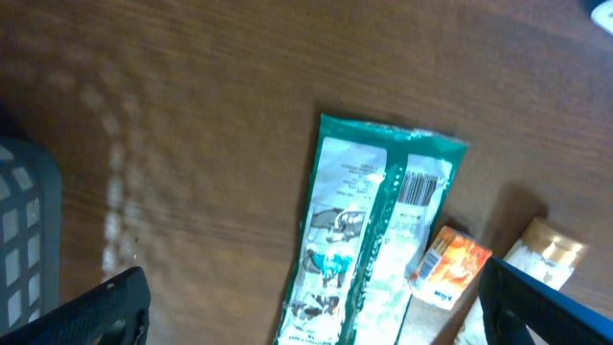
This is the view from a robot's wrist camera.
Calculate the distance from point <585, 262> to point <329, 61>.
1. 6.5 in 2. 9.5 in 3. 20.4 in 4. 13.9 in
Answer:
4.
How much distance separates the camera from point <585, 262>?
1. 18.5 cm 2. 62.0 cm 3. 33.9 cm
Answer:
3.
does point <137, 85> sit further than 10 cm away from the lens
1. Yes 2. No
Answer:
1.
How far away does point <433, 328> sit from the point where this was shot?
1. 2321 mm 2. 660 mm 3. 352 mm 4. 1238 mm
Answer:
3.
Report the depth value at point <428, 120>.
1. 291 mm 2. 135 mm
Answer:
1.
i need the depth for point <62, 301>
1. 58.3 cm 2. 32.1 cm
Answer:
2.
